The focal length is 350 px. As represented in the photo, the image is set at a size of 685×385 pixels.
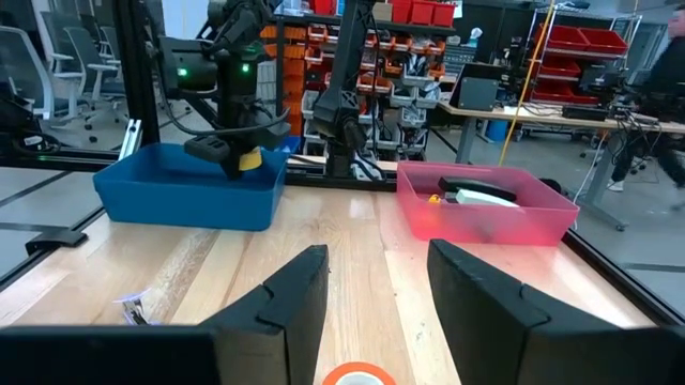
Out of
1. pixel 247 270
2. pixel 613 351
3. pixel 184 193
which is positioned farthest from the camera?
pixel 184 193

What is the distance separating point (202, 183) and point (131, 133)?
0.149 m

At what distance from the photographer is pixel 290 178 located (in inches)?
26.57

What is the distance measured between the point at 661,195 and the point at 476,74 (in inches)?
103.46

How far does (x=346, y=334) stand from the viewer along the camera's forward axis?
1.148 feet

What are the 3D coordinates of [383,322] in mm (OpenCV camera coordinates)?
(42, 136, 368)

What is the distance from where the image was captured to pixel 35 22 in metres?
3.401

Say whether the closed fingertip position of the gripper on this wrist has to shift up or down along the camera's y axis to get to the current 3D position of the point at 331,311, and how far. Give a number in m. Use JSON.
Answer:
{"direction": "down", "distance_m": 0.109}

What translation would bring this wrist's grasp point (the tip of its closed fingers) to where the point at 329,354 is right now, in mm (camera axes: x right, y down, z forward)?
(-25, 133, 216)

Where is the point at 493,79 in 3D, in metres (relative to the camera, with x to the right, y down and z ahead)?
(0.897, -0.689, 2.066)

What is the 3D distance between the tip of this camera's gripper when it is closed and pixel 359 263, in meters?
0.359

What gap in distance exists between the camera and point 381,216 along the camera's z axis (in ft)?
1.945

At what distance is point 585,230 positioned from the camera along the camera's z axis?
246.1 centimetres

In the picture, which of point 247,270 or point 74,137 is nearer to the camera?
point 247,270

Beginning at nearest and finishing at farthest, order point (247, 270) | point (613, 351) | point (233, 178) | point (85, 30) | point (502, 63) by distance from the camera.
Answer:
point (613, 351) < point (247, 270) < point (233, 178) < point (85, 30) < point (502, 63)

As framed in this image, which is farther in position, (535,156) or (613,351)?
(535,156)

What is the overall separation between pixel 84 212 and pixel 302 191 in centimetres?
34.5

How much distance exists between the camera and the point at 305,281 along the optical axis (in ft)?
0.245

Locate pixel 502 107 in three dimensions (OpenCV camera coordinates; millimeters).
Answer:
(1013, -557, 2208)

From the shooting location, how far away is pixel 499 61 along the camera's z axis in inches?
169.58

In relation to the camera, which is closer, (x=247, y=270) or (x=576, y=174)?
(x=247, y=270)

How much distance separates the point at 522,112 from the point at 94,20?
4.274 metres

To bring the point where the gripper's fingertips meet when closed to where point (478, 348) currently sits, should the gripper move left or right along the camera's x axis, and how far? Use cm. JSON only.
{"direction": "right", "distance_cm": 1.8}

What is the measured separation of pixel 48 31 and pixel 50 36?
55 mm

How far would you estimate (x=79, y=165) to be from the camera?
2.142 feet

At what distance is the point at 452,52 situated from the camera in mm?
4032

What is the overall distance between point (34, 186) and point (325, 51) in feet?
7.215
